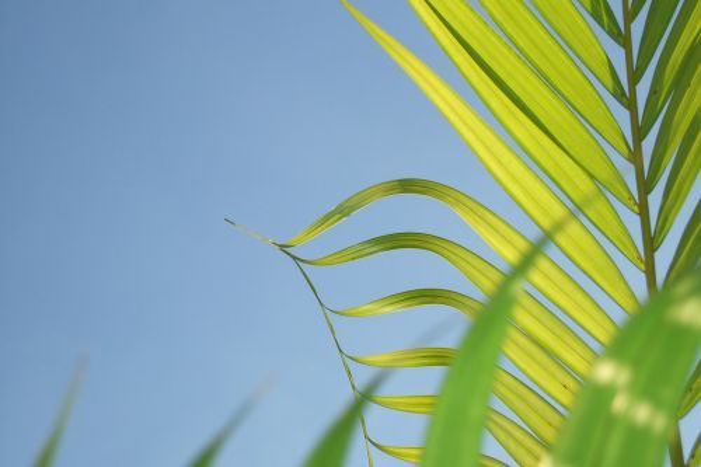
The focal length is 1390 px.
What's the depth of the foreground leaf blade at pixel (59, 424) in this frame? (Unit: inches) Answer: 35.8 inches
